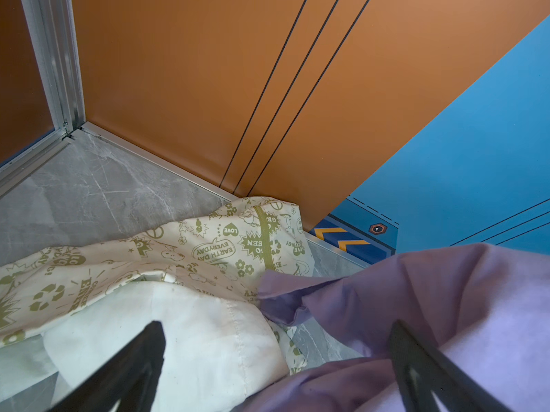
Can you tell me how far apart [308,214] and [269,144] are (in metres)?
0.22

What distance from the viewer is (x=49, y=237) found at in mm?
369

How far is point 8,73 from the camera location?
1.202 ft

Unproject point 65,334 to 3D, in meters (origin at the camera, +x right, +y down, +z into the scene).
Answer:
(-0.217, 0.124, 0.246)

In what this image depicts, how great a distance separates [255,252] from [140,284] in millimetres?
224

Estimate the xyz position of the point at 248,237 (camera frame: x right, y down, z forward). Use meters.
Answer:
(-0.053, 0.057, 0.458)

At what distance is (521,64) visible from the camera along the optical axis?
320mm

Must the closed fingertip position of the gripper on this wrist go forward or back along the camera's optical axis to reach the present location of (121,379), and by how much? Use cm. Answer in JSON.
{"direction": "back", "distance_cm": 2.8}

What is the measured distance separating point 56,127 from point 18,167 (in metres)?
0.12

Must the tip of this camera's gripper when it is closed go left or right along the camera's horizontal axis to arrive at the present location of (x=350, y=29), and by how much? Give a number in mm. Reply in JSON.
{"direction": "right", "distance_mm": 108}

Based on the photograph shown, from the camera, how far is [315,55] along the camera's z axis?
35.8 cm

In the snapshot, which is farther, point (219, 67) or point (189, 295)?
point (219, 67)

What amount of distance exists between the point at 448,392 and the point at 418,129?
439 millimetres

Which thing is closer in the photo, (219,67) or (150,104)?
(219,67)

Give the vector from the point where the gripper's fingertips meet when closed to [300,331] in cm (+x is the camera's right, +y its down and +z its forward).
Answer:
(5.2, 19.3, 38.5)

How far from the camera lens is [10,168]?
1.378ft

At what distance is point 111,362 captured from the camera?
70 mm

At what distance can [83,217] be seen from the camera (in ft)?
1.33

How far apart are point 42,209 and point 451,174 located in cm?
74.4

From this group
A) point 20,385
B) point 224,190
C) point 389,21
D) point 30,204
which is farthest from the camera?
point 224,190

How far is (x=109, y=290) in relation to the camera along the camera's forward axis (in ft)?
0.81

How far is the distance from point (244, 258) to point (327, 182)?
0.24 meters

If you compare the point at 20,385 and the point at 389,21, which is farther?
the point at 389,21

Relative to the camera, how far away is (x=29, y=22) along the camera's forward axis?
357mm

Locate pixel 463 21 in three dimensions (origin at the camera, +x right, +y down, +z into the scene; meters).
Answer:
(0.252, -0.231, 0.300)

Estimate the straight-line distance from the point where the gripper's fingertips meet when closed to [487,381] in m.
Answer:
0.14

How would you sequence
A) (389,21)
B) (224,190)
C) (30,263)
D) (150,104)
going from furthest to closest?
(224,190) → (150,104) → (30,263) → (389,21)
